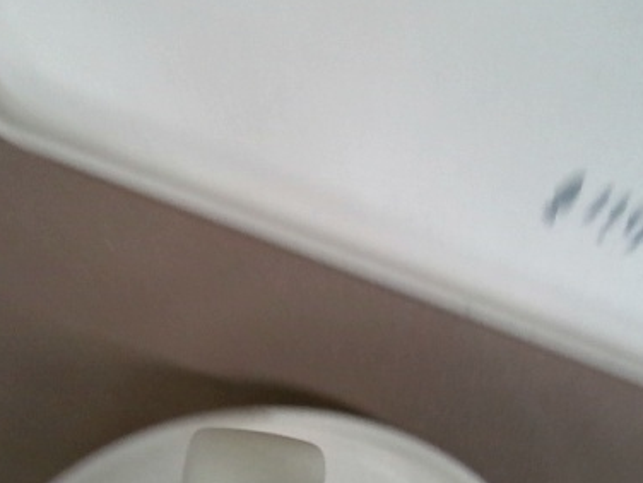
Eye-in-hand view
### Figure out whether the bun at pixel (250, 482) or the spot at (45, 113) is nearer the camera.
bun at pixel (250, 482)

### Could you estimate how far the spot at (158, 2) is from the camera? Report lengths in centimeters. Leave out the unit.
19.3

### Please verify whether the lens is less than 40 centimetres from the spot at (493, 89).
yep

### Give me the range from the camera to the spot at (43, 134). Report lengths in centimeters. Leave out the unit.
19.1

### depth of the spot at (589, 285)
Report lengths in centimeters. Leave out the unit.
21.9

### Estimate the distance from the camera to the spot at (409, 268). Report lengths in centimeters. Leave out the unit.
21.0

